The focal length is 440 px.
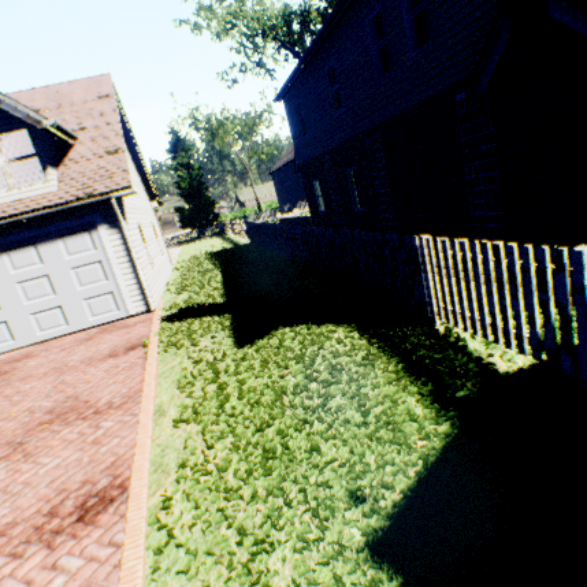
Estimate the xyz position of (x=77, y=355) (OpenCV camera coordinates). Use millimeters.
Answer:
(-5133, 1493, 10411)

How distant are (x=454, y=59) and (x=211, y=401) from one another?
830 cm

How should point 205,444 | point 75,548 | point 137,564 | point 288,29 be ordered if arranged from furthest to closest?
1. point 288,29
2. point 205,444
3. point 75,548
4. point 137,564

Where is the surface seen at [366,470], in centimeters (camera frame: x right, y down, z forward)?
(67, 163, 393)

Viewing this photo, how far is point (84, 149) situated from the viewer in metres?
13.5

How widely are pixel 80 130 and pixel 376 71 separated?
9.24 m

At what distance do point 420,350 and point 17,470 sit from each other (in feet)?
17.9

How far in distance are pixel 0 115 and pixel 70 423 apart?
9399 mm

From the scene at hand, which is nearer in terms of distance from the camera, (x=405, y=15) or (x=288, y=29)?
(x=405, y=15)

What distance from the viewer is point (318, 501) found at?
3683 mm

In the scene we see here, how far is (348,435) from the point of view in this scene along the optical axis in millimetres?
4420

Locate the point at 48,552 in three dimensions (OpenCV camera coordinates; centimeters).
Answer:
(-226, 240, 394)

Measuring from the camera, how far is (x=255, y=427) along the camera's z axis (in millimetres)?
4991

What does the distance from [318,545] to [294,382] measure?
2644 mm

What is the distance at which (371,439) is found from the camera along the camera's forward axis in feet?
14.1

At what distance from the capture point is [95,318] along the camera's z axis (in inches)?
507

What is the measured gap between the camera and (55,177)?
12.5 metres

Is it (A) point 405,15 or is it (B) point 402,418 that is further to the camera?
(A) point 405,15

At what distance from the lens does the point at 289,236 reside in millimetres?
15203

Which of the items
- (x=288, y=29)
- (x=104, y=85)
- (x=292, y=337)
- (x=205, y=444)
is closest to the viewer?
(x=205, y=444)

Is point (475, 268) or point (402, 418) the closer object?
point (402, 418)

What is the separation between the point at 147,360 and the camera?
8.41 m

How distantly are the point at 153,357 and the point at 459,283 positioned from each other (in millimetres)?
5776
